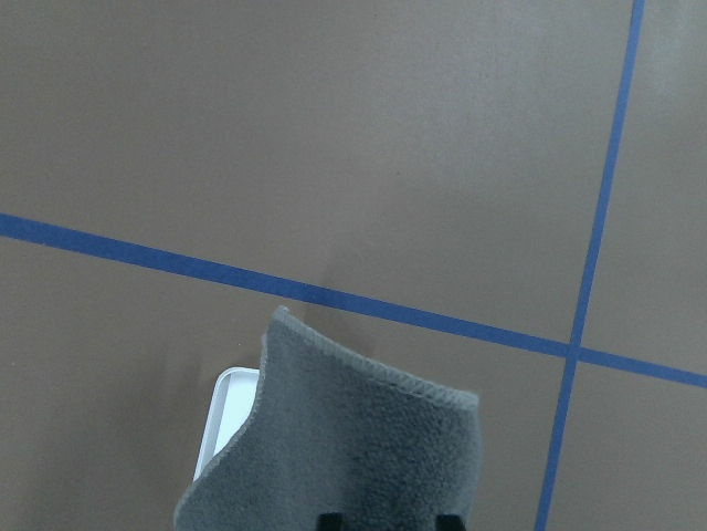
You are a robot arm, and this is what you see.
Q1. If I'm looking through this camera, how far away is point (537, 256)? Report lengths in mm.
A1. About 350 millimeters.

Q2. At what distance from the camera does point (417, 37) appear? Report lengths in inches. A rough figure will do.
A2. Approximately 12 inches.

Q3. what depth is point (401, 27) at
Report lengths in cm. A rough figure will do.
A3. Around 31 centimeters.

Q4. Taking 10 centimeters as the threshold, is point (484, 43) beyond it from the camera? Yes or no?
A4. yes

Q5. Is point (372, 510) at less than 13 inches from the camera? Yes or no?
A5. yes

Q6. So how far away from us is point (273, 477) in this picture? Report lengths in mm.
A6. Roughly 212 millimeters.

